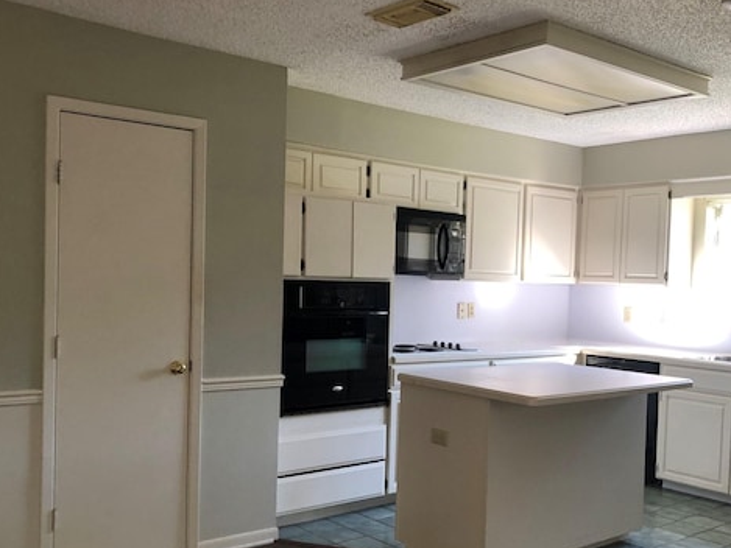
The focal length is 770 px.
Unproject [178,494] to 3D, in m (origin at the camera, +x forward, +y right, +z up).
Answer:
(3.63, -0.87, -1.03)

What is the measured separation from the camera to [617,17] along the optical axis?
295 centimetres

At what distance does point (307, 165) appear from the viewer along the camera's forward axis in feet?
14.4

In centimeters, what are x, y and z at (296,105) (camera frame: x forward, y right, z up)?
(435, -37, 93)

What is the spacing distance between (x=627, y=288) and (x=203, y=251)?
3.59 meters

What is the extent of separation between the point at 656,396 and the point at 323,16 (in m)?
3.36

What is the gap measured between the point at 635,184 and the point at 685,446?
6.22 ft

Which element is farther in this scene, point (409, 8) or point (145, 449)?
point (145, 449)

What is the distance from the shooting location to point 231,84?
12.3 ft

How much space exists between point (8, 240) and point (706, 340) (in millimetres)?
4434

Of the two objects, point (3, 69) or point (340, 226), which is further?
point (340, 226)

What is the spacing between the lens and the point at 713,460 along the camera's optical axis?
4647 mm

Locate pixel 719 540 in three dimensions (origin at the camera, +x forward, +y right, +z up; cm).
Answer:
(395, 187, -141)

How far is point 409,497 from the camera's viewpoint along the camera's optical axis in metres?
3.65

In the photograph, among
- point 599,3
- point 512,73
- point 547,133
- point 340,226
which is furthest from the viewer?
point 547,133

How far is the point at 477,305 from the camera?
5708 millimetres

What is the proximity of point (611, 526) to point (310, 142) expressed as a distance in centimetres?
260

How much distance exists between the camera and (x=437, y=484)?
3.50 meters

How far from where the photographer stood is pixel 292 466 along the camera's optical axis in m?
4.16

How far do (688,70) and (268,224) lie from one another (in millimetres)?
2128

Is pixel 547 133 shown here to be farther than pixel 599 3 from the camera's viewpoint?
Yes

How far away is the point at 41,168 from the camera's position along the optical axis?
3.26m

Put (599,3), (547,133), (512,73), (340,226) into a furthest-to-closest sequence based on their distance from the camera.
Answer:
(547,133) > (340,226) > (512,73) > (599,3)
